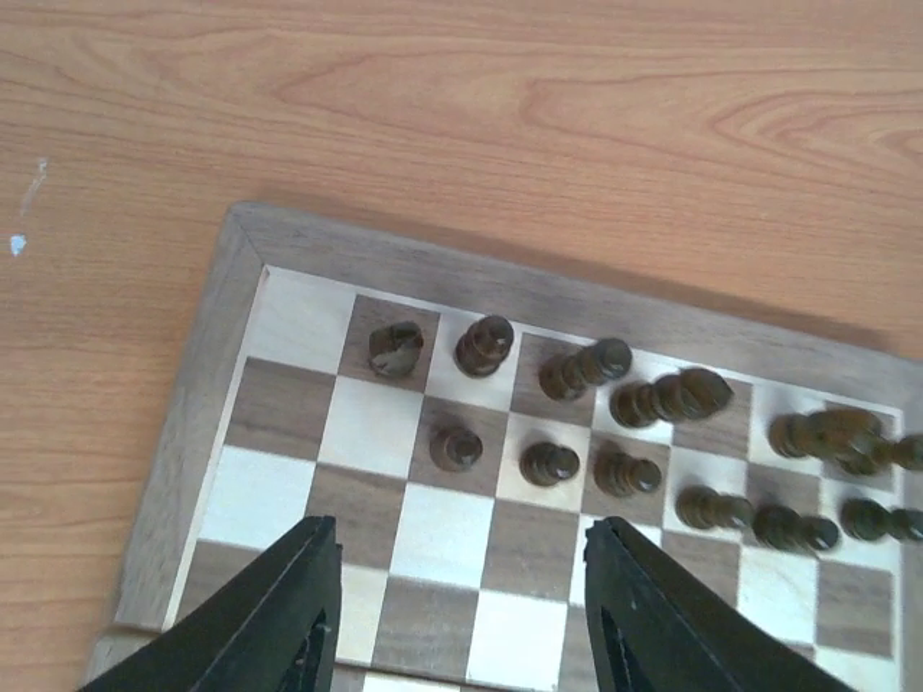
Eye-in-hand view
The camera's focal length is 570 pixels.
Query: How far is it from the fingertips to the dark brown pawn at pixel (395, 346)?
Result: Roughly 7.7 centimeters.
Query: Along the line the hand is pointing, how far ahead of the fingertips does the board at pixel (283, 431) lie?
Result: Approx. 8.6 centimeters.
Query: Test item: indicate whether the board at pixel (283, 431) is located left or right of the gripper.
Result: The board at pixel (283, 431)? left.
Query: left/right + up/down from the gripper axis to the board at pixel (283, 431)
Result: You'd move 6.0 centimeters to the left and 3.2 centimeters down.
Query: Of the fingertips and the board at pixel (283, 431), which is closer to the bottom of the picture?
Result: The fingertips are nearer the bottom of the picture than the board at pixel (283, 431).
